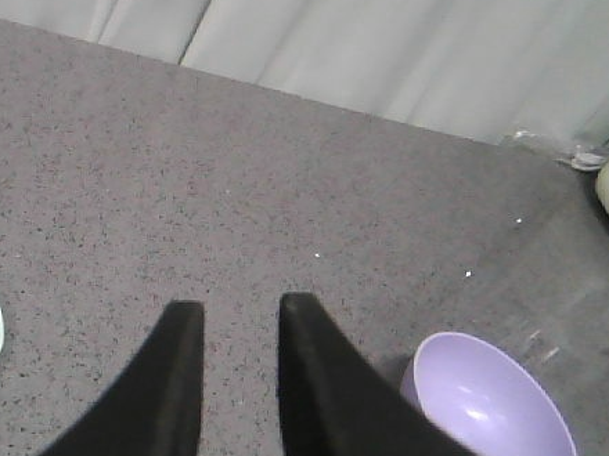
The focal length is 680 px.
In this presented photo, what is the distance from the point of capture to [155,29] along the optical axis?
70.2 centimetres

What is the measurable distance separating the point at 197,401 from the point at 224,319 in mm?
447

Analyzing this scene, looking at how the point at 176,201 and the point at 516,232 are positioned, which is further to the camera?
the point at 516,232

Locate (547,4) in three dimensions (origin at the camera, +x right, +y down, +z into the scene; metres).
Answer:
(0.297, -0.276, 0.868)

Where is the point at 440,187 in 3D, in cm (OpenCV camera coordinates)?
(17.3, -5.3, 90.5)

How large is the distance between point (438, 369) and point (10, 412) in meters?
0.32

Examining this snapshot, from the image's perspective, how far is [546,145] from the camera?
3.588ft

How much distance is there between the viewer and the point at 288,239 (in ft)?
2.16

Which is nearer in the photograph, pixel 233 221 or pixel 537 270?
pixel 233 221

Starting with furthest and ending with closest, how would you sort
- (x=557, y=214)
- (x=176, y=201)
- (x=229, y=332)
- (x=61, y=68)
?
(x=557, y=214) > (x=61, y=68) > (x=176, y=201) > (x=229, y=332)

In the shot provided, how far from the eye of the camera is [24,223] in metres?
0.51

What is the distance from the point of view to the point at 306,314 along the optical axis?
0.11 m

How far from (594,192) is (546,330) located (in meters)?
0.39

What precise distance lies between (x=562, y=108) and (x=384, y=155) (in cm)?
32.5

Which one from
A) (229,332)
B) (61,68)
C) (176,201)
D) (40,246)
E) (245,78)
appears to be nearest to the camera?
(40,246)

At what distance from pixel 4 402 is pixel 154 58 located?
0.44m

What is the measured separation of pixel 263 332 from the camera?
1.826 ft

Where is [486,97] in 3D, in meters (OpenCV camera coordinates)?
(0.246, -0.178, 0.958)

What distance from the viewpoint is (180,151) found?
0.68 metres

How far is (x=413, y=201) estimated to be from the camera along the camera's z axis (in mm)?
842

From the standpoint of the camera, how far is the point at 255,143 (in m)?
0.76

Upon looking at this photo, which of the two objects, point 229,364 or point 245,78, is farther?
point 245,78

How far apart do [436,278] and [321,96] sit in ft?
0.89
